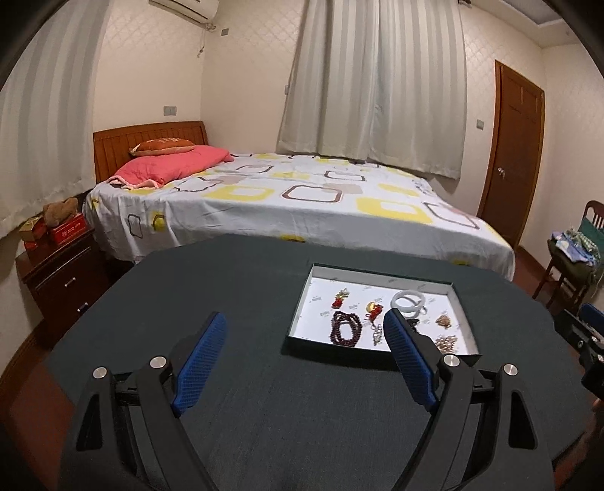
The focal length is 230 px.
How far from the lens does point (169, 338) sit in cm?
32.7

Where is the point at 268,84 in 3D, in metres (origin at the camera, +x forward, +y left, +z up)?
(1.699, 0.337, 1.540)

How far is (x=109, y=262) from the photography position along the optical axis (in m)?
1.020

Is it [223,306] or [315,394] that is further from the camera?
[223,306]

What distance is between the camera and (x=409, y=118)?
5.115 ft

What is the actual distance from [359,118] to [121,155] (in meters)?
1.823

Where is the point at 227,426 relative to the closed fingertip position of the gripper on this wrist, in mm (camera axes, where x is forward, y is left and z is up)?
(86, 96, -182)

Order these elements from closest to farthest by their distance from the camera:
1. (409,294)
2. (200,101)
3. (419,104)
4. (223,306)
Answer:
(223,306) < (409,294) < (419,104) < (200,101)

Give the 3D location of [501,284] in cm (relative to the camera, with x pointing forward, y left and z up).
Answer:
(51.9, -61.0, -9.9)

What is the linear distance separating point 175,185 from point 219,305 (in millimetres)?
842

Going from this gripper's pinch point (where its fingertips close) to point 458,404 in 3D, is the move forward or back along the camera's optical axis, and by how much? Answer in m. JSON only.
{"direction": "back", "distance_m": 0.081}

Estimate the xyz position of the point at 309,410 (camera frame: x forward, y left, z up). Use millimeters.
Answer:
(250, -6, -204)

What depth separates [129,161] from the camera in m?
1.056

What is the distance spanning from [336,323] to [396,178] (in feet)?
4.439

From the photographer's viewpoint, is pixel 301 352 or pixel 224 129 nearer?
pixel 301 352

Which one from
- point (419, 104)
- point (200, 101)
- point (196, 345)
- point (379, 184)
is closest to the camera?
point (196, 345)

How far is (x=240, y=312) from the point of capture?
1.326 feet

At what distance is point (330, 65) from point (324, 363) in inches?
80.83

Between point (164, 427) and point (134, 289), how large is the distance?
0.514 metres

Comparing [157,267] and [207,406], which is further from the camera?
[157,267]

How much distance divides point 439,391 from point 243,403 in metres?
0.273

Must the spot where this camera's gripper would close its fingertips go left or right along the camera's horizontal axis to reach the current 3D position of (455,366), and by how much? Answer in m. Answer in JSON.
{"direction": "right", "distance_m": 0.057}

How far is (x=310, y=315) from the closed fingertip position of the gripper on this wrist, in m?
0.286

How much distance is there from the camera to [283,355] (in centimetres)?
32.8

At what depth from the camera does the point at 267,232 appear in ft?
2.400

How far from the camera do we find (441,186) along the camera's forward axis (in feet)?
6.037

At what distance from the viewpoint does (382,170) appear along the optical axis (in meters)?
1.665
